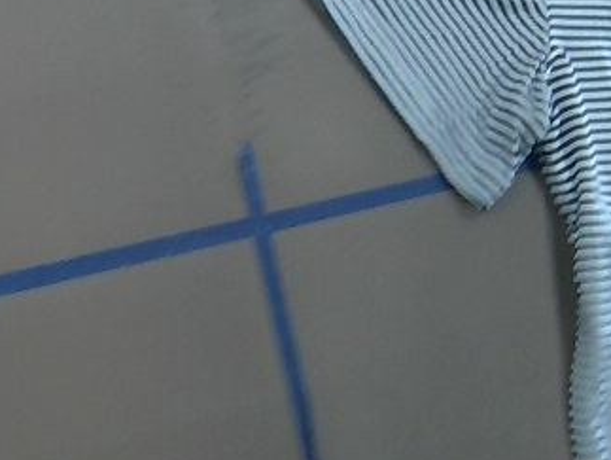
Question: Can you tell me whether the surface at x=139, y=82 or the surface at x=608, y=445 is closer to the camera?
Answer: surface at x=139, y=82

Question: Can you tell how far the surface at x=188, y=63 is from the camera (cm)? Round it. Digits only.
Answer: 44

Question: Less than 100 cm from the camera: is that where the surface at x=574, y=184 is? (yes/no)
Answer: Yes

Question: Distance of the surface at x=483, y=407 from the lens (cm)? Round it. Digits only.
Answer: 49

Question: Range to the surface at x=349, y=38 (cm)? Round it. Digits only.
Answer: 48

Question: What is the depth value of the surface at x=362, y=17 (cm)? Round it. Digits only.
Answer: 48

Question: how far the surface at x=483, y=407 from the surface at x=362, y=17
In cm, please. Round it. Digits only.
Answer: 22

